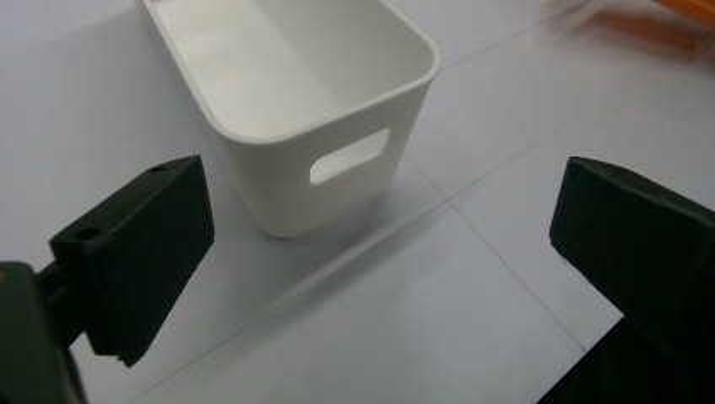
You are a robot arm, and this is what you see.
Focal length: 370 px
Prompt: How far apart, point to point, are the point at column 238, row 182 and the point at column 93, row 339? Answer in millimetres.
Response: It comes to 108mm.

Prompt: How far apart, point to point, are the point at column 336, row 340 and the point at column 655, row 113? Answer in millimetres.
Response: It comes to 293mm.

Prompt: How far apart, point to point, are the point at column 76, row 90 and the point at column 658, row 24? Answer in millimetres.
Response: It comes to 492mm.

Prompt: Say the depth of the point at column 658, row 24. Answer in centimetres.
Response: The camera is 34.0cm from the point at column 658, row 24.

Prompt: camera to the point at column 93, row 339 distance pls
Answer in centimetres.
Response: Roughly 6.2cm from the viewpoint.

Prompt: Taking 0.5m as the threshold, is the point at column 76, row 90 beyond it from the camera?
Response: no

